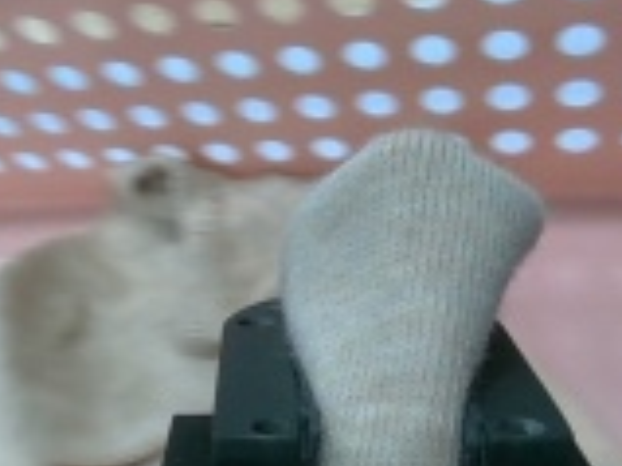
The distance from the folded beige sock near (393, 381) to the surface at (213, 366) is 5.0 in.
The folded beige sock near (393, 381) is at a depth of 3.4 in.
The surface at (373, 135) lies at a distance from the surface at (119, 373) of about 3.4 in.
The scene depth at the surface at (119, 373) is 8.1 in.
